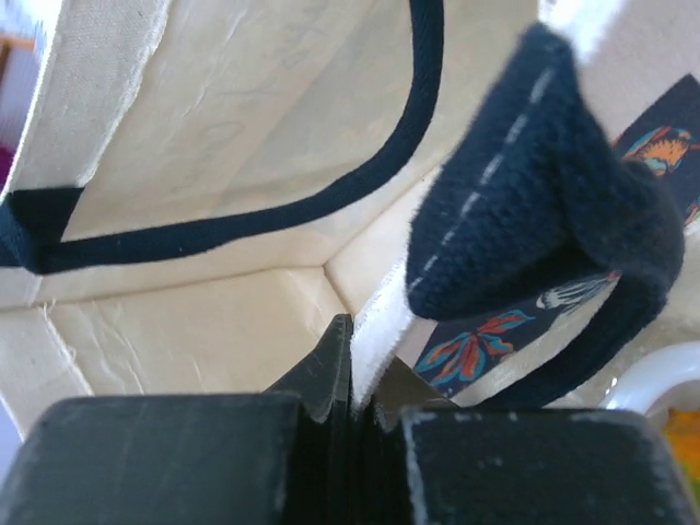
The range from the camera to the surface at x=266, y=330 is 12.1 inches.
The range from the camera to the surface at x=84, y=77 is 5.3 inches.
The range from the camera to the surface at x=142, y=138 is 6.6 inches.
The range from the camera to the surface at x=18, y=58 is 16.3 inches.
